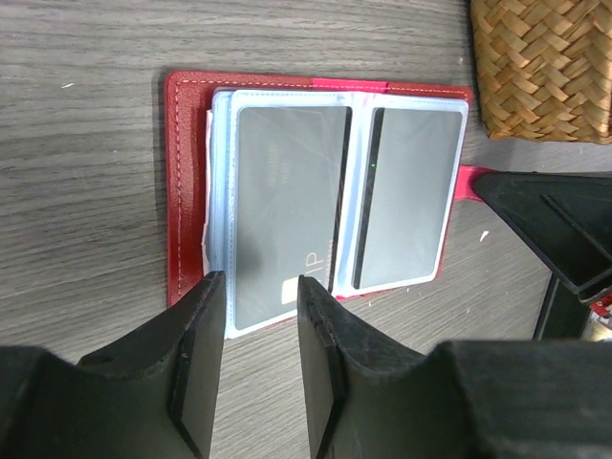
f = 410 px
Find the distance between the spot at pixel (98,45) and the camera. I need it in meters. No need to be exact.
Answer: 0.11 meters
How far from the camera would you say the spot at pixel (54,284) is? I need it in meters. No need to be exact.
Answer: 0.12 meters
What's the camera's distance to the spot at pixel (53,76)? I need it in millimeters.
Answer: 104 millimeters
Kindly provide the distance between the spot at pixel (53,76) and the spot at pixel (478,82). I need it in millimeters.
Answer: 203 millimeters
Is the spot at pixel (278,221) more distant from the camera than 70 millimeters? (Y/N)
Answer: Y
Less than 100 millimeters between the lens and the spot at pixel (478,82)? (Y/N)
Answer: N
